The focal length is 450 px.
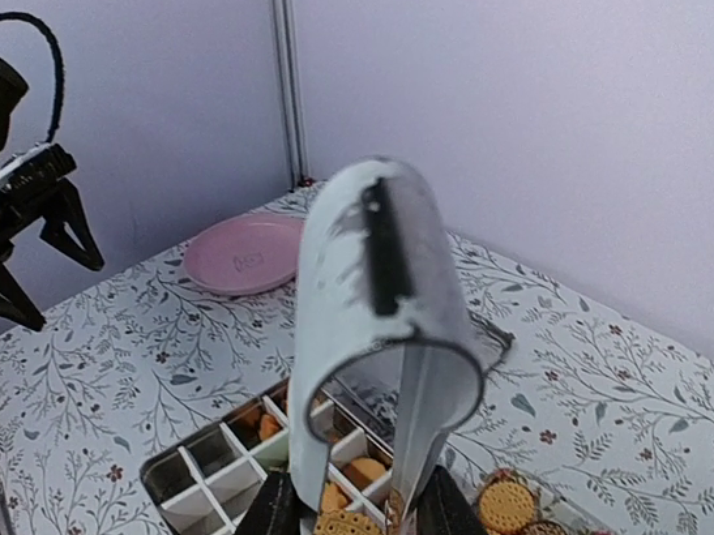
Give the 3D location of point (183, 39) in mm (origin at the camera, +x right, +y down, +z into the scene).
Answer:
(-285, -373, 627)

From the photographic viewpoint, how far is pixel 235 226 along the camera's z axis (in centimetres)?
70.2

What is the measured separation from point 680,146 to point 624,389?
0.273 m

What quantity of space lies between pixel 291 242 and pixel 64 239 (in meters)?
0.368

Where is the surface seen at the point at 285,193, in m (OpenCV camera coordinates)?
(-0.151, -0.155, 0.921)

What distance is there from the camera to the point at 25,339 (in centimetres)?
52.0

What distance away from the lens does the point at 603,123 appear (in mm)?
443

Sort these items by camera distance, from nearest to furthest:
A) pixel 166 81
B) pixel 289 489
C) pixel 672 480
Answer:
pixel 289 489 → pixel 672 480 → pixel 166 81

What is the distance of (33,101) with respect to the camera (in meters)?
0.494

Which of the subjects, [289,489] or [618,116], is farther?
[618,116]

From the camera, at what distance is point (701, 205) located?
0.392 meters

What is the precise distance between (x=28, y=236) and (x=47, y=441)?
33.8 cm

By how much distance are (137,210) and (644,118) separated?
75.9 centimetres

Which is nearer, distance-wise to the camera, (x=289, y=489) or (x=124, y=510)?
(x=289, y=489)

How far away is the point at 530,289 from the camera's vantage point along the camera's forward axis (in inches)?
22.29

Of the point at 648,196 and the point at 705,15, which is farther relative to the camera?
the point at 648,196

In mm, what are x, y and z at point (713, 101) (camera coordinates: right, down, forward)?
(369, -169, 334)

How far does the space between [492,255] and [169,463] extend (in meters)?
0.505

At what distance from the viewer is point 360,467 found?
0.348 meters

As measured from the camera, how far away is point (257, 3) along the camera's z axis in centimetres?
68.8

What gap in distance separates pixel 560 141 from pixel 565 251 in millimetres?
150

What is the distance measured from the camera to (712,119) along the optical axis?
344 millimetres

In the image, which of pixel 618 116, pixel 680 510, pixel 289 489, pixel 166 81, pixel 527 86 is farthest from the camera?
pixel 166 81
